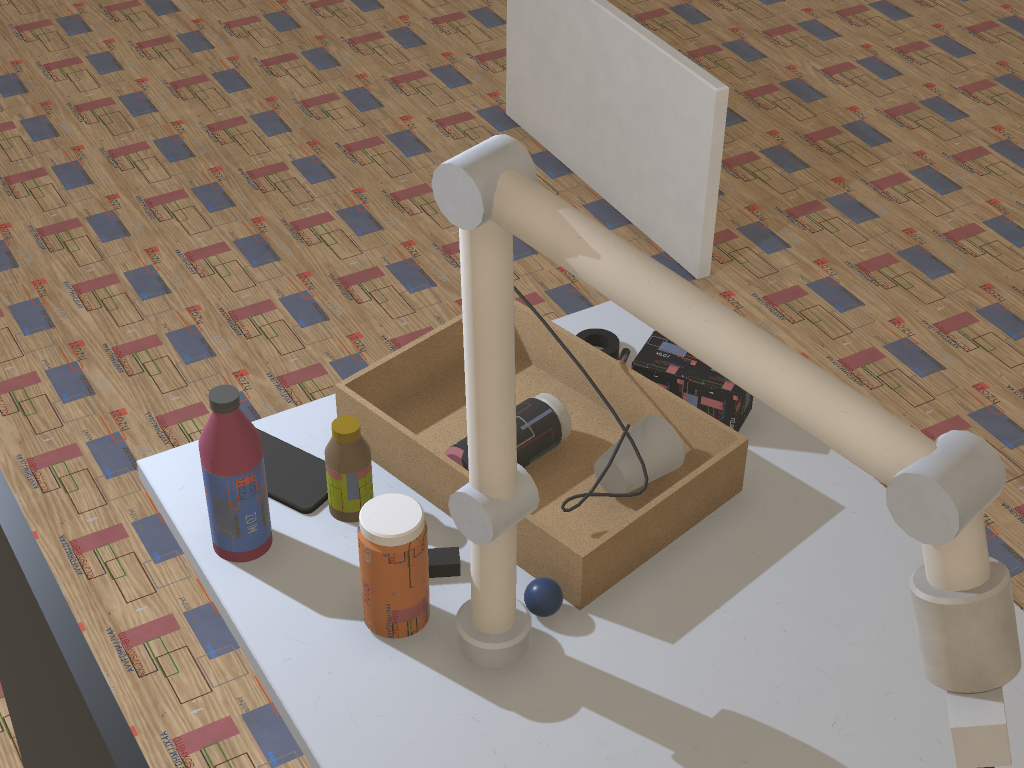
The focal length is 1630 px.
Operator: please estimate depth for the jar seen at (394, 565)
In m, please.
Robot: 1.55m
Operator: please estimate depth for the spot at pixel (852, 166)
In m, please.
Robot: 3.89m
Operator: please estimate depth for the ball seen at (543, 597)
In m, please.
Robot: 1.62m
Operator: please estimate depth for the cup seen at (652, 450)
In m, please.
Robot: 1.76m
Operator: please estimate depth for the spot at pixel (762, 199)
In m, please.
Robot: 3.77m
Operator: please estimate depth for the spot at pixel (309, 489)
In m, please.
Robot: 1.78m
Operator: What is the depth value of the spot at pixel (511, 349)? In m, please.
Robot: 1.38m
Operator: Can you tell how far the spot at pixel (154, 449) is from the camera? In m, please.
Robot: 3.06m
